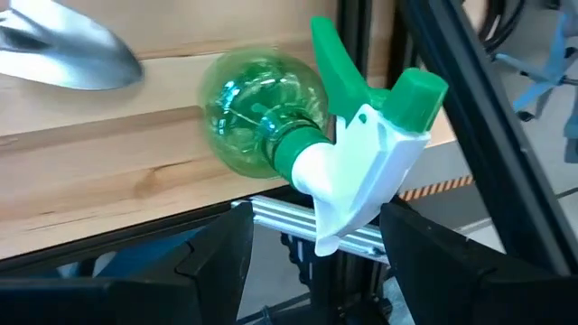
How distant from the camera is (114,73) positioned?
0.195 metres

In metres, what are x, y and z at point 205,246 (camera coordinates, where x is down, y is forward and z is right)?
(0.020, 0.070, -0.022)

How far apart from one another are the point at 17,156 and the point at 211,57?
14.9 cm

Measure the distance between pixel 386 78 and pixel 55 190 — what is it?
0.290m

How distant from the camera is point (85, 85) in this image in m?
0.191

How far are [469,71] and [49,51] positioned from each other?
0.231 meters

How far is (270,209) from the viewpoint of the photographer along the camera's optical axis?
0.937ft

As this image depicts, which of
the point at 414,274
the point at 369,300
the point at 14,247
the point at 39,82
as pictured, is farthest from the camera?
the point at 369,300

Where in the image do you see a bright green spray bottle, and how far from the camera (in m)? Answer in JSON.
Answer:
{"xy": [262, 114], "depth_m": 0.192}

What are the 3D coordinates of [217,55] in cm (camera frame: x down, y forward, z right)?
(-7.9, 21.5, -5.8)

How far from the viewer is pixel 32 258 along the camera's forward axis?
234 millimetres

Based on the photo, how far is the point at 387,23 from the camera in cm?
25.1

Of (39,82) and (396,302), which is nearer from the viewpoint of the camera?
(39,82)

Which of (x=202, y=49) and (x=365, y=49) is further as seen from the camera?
(x=365, y=49)

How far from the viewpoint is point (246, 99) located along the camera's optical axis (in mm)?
192

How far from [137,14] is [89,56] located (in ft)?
0.133

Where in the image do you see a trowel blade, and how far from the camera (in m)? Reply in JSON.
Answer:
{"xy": [62, 54], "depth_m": 0.178}

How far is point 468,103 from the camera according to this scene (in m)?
0.131

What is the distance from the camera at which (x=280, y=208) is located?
287mm
